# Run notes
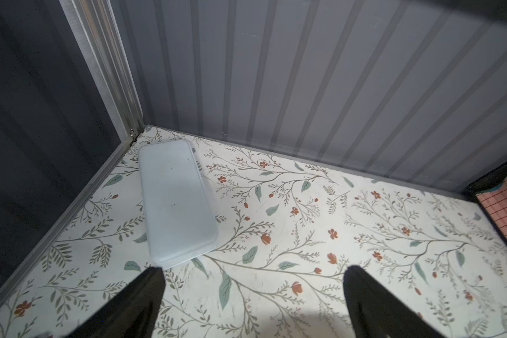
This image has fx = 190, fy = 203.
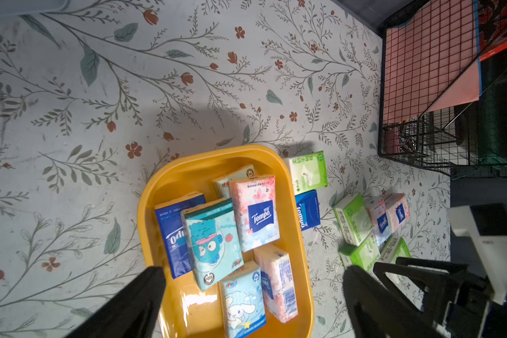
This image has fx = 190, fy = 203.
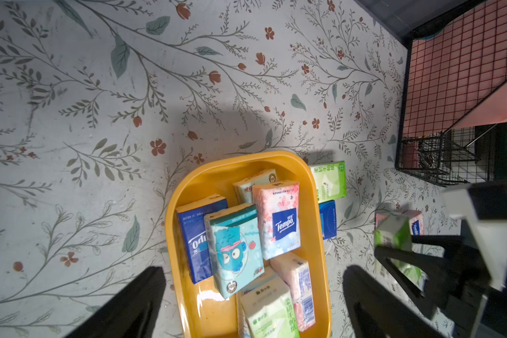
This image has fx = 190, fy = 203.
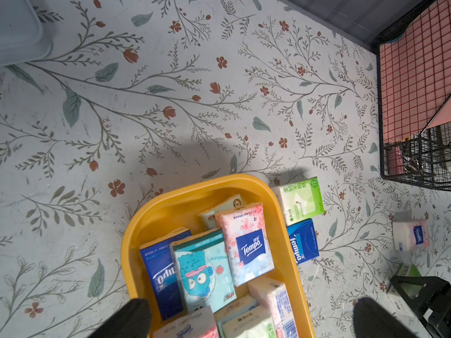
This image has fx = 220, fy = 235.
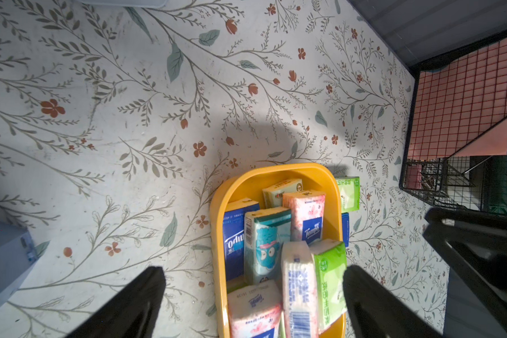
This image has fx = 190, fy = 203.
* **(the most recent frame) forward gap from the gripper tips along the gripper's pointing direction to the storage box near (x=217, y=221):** 6.2 cm.
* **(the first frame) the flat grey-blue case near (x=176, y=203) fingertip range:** 20.9 cm.
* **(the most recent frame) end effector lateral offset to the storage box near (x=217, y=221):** 2.8 cm to the left.
